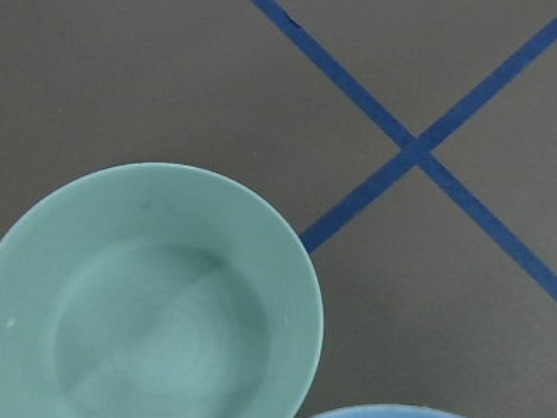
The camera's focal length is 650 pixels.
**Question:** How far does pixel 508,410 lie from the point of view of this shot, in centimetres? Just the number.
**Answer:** 27.2

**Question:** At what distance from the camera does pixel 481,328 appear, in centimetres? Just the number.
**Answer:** 28.6

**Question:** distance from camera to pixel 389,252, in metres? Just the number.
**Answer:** 0.298

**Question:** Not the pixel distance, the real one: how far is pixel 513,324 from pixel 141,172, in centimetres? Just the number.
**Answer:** 17.6

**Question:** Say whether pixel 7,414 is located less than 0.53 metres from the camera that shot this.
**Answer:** yes

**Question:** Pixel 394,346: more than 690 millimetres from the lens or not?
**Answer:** no

